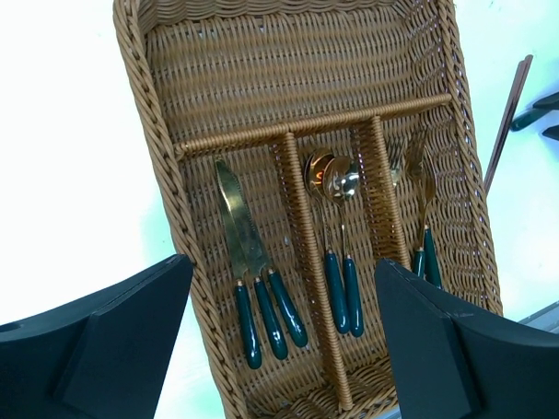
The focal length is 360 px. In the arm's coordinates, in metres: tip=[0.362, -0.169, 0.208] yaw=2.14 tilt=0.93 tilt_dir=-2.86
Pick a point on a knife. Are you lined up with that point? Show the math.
Knife: at (261, 266)
Spot straight below the gripper: (214, 240)
Gap right in the image ≈ 0.042 m
Gap up in the image ≈ -0.024 m
Image right, in the arm's axes = (cos(yaw), sin(yaw)) = (cos(2.14), sin(2.14)) = (-0.539, 0.842)
Image up, in the arm's axes = (-sin(yaw), cos(yaw)) = (-0.842, -0.539)
Move = gap right × image right + gap up × image up = 0.042 × (-0.539, 0.842) + (-0.024) × (-0.842, -0.539) = (-0.002, 0.048) m
Target = tip + move = (0.362, -0.169) + (-0.002, 0.048) = (0.360, -0.121) m
Distance to move = √((-0.002)² + 0.048²) = 0.048 m
Lined up (within 0.02 m)? 0.048 ≥ 0.02, so no
